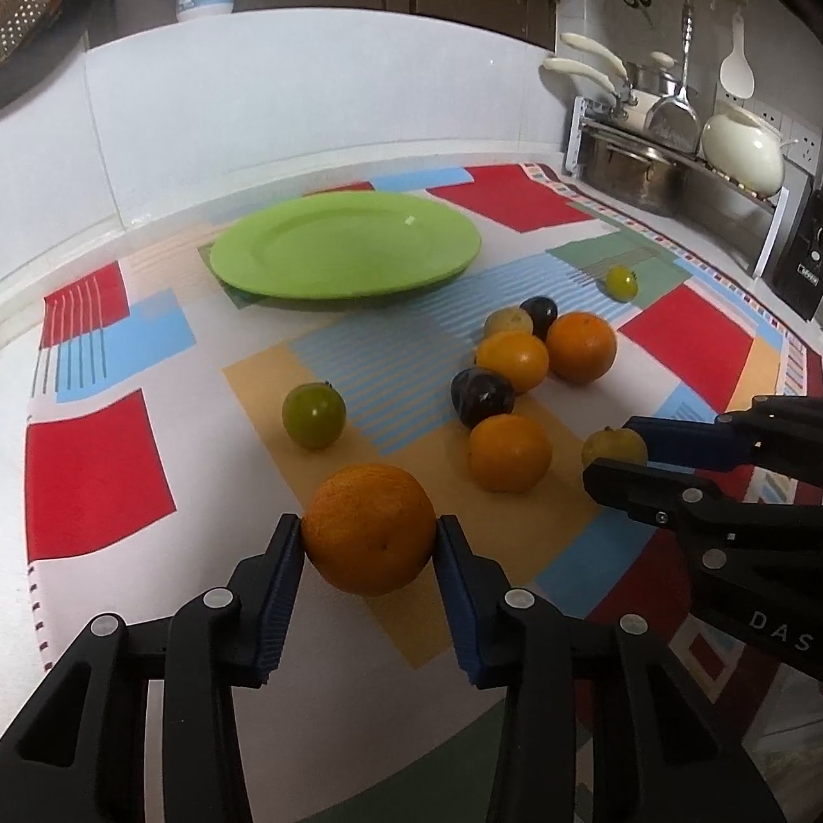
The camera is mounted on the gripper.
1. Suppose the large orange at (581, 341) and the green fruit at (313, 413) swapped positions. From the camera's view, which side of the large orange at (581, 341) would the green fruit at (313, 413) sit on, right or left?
right
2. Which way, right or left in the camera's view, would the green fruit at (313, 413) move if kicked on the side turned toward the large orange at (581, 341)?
left
